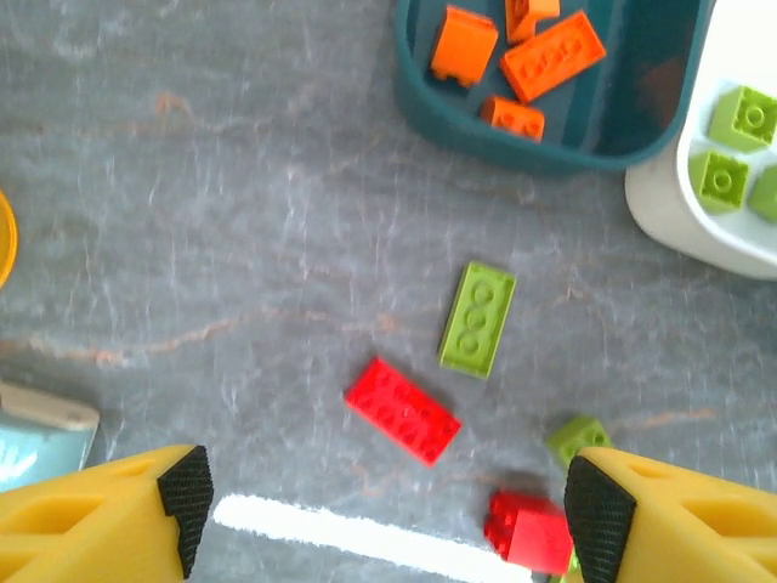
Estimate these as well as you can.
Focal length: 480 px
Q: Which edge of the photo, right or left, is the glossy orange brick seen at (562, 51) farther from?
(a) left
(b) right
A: a
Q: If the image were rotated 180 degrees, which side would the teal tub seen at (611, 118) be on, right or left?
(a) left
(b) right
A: a
